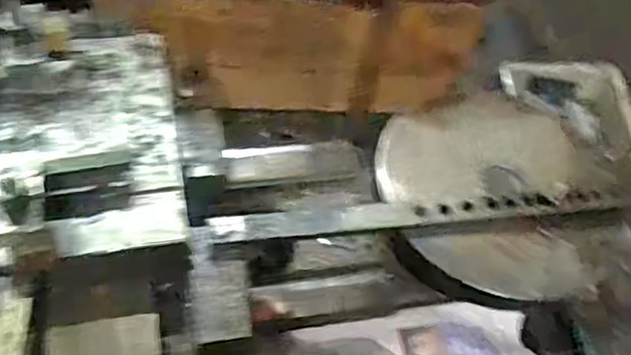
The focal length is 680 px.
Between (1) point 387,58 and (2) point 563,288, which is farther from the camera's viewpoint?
(1) point 387,58

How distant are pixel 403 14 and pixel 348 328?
0.964ft

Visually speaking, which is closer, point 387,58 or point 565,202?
point 565,202

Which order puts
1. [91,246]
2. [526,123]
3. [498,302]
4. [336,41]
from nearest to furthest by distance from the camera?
[91,246]
[498,302]
[526,123]
[336,41]

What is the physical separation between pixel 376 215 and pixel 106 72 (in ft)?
0.71

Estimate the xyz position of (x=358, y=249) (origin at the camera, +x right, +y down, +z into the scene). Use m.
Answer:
(0.033, 0.056, 0.521)

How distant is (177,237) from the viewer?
0.41 m

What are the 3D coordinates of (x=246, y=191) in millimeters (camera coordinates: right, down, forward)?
(-55, 11, 532)

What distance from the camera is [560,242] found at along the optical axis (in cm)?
50.4

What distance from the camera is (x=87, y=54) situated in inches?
18.67

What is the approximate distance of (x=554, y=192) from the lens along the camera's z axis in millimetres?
506

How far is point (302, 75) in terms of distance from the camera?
0.68m

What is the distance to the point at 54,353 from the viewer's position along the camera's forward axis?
0.39m

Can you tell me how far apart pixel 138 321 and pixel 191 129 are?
168 millimetres

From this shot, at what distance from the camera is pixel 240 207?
53.1 cm

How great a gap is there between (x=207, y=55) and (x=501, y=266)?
34.3 cm

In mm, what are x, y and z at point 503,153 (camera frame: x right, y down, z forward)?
(148, -19, 549)

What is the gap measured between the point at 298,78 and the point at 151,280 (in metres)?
0.31

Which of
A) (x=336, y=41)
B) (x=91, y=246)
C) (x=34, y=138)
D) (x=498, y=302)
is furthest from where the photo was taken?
(x=336, y=41)

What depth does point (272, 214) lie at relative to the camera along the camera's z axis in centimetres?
47.9

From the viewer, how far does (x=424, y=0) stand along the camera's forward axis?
0.60 m

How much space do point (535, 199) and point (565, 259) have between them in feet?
0.16

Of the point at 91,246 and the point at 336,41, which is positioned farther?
the point at 336,41
